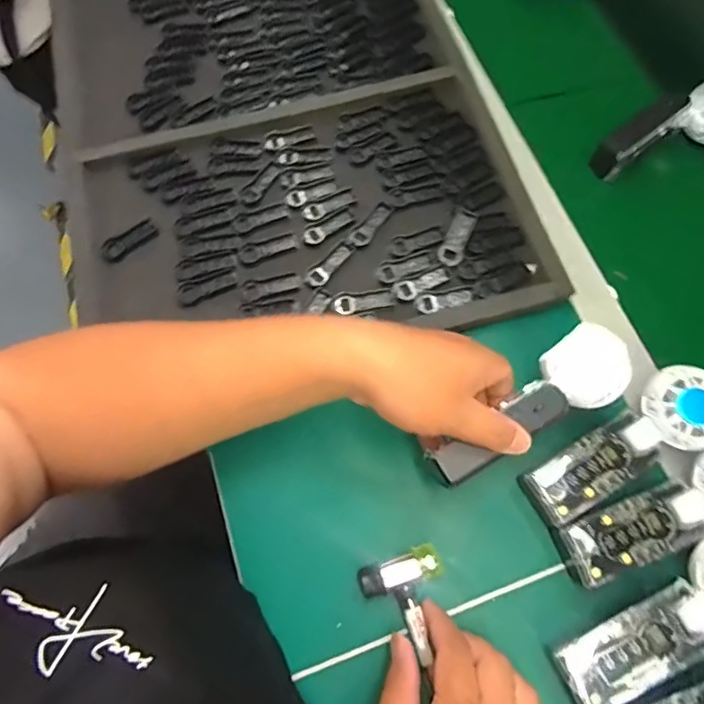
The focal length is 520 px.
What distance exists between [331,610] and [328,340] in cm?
21.6

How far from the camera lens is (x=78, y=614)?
24.3 cm

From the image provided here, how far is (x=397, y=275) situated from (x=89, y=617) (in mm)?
338

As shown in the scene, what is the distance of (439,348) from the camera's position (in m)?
0.342

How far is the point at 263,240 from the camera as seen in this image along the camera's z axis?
494 mm

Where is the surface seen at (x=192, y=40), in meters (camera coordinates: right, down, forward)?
(-0.183, -0.359, 0.572)

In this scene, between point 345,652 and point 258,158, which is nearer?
point 345,652

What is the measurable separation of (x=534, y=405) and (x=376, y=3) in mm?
504

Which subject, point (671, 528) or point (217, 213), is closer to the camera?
point (671, 528)

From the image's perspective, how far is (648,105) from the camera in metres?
0.521

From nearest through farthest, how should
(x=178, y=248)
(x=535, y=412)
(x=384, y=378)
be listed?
(x=384, y=378), (x=535, y=412), (x=178, y=248)

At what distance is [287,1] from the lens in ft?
1.914

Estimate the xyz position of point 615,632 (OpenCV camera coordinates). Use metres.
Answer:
(0.184, 0.193, 0.383)

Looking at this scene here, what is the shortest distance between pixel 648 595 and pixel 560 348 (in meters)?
0.181

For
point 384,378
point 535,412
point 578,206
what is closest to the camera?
point 384,378

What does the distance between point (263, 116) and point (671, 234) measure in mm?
456

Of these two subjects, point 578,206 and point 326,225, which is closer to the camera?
point 326,225

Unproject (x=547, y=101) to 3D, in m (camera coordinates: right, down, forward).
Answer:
(0.230, -0.297, 0.588)

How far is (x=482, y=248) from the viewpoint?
482mm

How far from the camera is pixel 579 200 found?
59.1 cm

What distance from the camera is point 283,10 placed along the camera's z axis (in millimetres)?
579

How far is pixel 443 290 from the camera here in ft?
1.564

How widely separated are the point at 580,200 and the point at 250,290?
1.294ft
